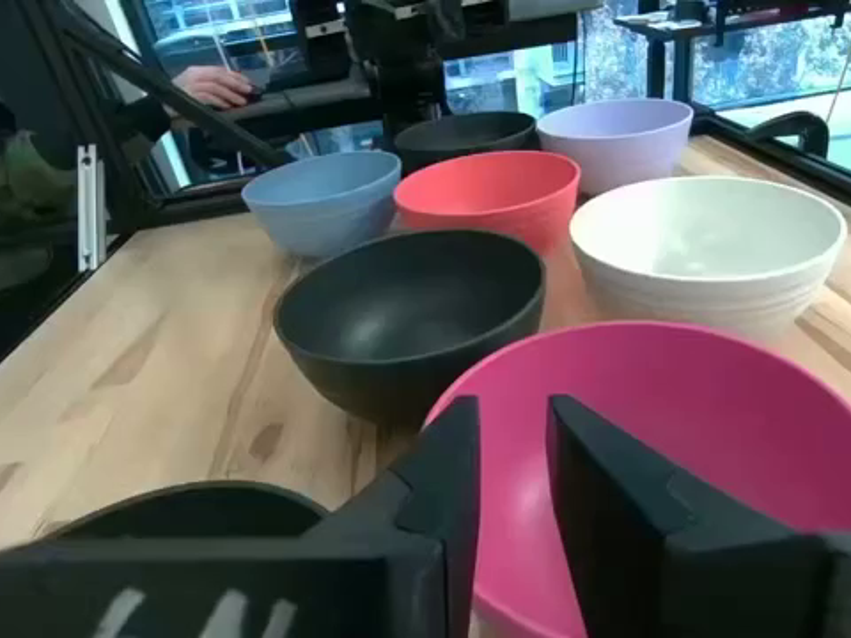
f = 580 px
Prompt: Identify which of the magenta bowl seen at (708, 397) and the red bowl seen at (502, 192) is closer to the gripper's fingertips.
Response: the magenta bowl

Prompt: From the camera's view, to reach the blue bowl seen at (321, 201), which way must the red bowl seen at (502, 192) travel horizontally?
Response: left

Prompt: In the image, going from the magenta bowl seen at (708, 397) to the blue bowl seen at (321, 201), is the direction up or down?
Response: up

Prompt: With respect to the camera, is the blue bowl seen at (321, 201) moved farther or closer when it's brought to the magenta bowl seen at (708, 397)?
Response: closer

